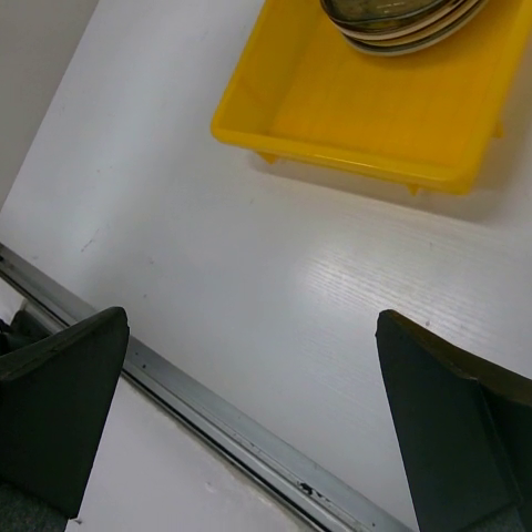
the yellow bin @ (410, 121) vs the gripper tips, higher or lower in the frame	higher
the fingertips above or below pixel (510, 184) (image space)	below
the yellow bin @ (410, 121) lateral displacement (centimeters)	right 12.8
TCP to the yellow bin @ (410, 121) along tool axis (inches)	10.1
